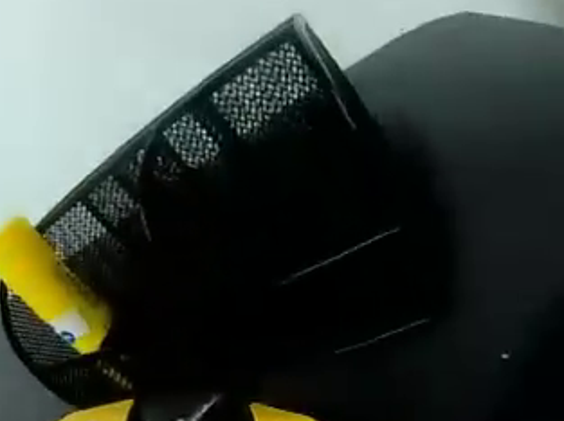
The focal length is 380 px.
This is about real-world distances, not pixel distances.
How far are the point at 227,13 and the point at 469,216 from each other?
1.324 ft

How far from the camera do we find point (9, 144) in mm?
540

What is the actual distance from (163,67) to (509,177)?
1.481ft

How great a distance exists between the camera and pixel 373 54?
443mm

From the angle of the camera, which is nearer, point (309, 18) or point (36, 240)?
point (36, 240)

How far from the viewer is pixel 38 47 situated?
451 millimetres

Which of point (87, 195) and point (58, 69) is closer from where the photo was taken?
point (87, 195)

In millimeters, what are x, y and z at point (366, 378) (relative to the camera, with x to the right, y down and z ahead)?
(30, 54, 115)

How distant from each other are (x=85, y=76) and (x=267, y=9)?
0.910 feet

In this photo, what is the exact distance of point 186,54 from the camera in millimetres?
462

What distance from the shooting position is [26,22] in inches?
16.85

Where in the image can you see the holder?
(220, 223)

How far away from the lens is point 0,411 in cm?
25.0

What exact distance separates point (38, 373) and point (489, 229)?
246 mm

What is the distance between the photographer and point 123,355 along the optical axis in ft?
0.566

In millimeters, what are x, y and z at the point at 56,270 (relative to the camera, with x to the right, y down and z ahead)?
(-111, 30, 164)

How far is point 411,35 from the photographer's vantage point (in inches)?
16.49

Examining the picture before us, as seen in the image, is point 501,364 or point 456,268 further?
point 456,268
